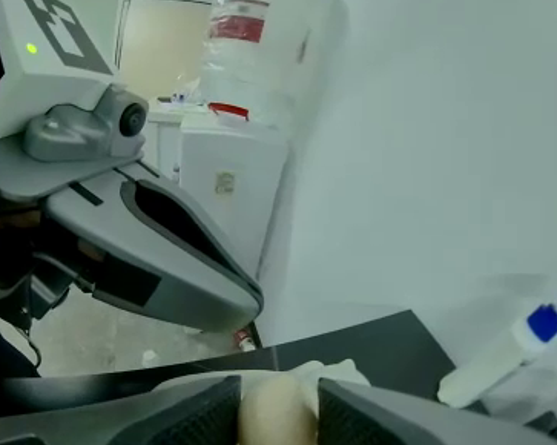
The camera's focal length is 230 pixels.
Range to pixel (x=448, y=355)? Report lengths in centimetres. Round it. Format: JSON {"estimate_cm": 23}
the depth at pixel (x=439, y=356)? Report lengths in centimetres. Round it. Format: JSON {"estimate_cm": 22}
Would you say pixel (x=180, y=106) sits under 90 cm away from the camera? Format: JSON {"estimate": false}
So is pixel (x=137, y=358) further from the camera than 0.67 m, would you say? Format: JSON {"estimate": true}
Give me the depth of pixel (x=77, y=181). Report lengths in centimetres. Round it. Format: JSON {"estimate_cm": 7}
